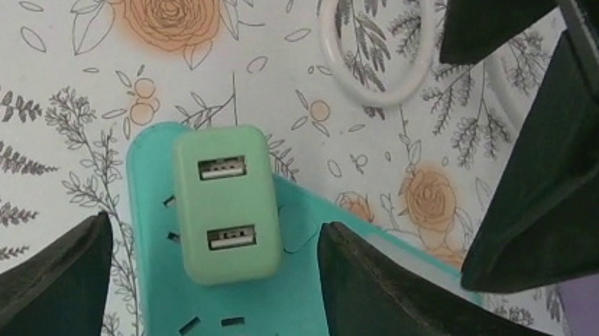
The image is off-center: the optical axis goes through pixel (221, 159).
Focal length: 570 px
Q1. Could you estimate how far the plug is from the gripper's fingertips in each direction? Please give signed x, y, z in centimeters, where the axes are x right, y down, z forward.
A1. [0.3, -0.7, -0.3]

